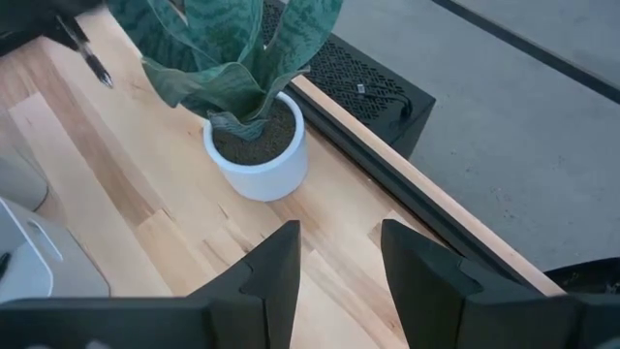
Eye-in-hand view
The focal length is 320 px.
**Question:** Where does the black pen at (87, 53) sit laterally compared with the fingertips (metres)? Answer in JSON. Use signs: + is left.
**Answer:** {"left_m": 0.245}

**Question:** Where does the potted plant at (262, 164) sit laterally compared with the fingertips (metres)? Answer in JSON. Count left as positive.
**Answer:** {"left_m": 0.055}

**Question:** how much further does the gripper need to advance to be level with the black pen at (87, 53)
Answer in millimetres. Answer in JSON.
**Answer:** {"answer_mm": 254}

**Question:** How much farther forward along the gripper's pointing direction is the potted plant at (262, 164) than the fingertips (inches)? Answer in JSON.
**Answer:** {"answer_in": 6.9}

